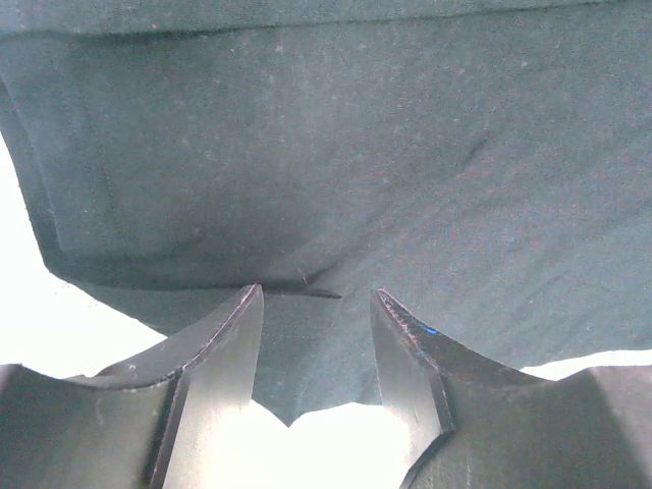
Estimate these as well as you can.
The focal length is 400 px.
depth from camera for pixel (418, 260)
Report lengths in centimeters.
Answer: Approximately 20.7 cm.
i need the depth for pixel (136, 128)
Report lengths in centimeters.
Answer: About 14.8 cm.
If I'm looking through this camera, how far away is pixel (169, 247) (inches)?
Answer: Roughly 6.7 in from the viewpoint.
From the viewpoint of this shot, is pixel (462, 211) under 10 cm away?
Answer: No.
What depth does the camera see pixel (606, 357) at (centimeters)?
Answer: The camera is 29.0 cm from pixel (606, 357).
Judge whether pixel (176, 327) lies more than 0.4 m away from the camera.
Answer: No.
